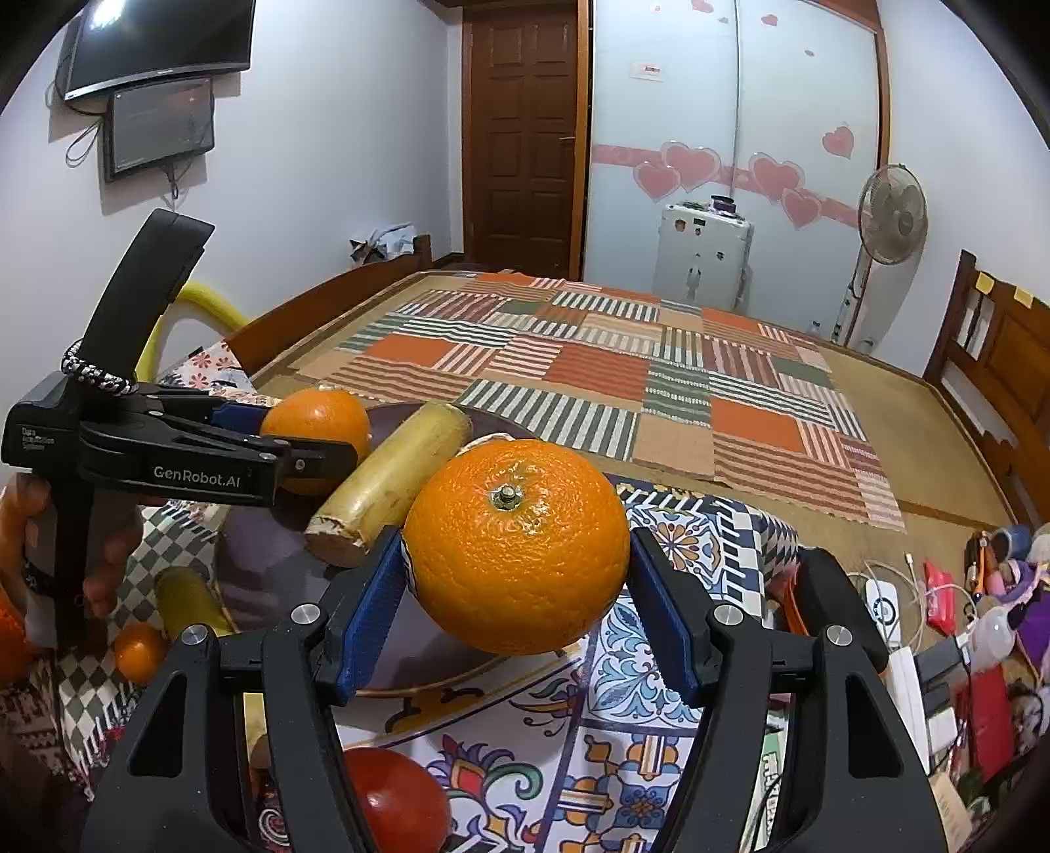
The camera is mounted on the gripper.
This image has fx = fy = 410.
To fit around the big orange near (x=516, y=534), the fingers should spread 5.6 cm.
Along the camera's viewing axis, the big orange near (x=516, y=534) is 9.1 cm out.
